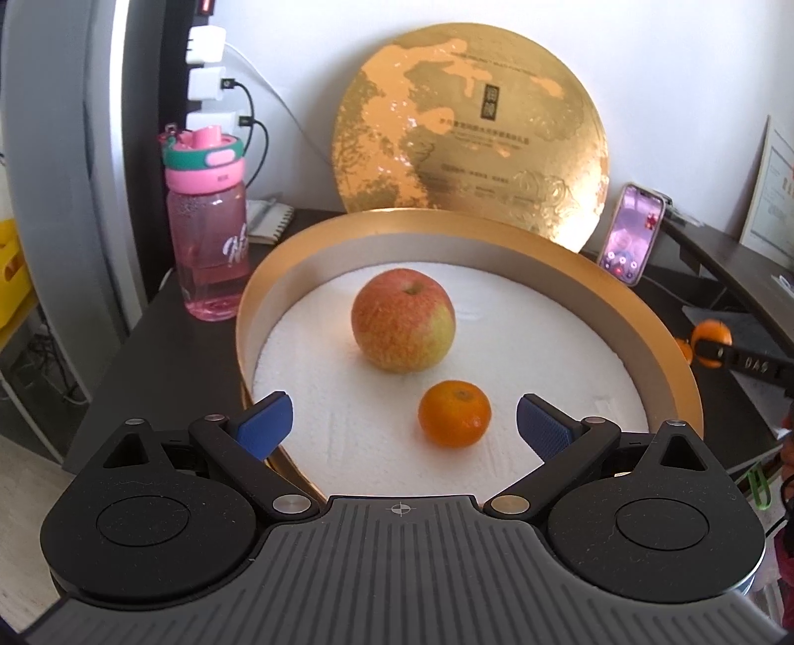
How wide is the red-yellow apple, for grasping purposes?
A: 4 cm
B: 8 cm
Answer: B
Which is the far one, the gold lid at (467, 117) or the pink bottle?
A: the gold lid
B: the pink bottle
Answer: A
